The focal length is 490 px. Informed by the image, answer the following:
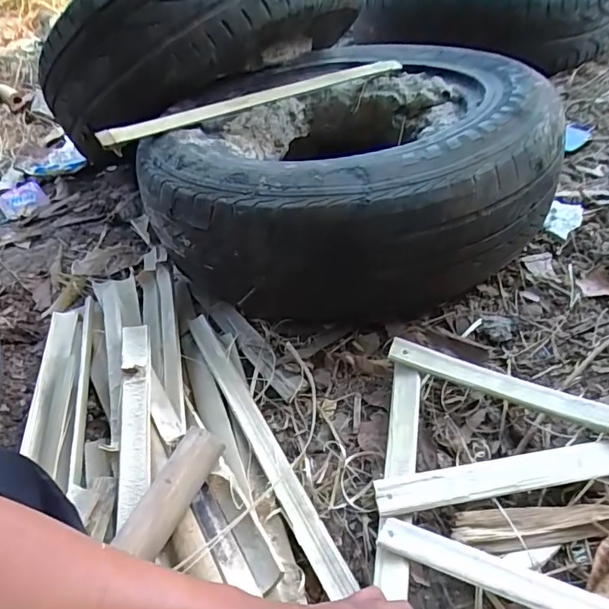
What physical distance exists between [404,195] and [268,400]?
0.271m

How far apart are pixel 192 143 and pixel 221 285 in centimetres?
19.1

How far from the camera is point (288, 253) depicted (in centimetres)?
53.3

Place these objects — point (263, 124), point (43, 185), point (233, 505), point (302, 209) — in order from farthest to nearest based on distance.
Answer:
point (43, 185) → point (263, 124) → point (302, 209) → point (233, 505)

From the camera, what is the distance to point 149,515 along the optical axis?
39.7 centimetres

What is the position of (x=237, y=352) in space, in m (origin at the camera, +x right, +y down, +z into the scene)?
(-0.081, 0.058, 0.594)

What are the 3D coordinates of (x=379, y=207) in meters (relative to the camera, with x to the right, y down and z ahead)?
(0.076, -0.098, 0.490)

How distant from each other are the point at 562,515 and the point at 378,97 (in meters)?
0.660

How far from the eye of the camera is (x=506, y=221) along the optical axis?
1.770ft

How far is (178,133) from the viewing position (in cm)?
64.3

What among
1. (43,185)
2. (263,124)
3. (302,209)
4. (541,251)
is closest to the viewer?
(302,209)

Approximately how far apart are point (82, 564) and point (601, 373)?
0.533 metres

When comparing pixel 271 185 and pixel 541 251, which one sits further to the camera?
pixel 541 251

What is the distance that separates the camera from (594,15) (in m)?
1.055

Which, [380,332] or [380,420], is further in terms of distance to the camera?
[380,332]

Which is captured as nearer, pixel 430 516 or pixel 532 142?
pixel 430 516

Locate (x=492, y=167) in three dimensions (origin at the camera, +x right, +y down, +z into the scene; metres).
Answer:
(0.198, -0.145, 0.515)

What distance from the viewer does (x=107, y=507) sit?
1.484 ft

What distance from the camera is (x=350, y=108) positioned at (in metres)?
0.834

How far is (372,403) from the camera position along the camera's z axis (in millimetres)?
535

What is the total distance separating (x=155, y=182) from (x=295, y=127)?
346mm

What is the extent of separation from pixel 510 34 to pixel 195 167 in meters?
0.843

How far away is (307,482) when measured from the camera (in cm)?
48.5
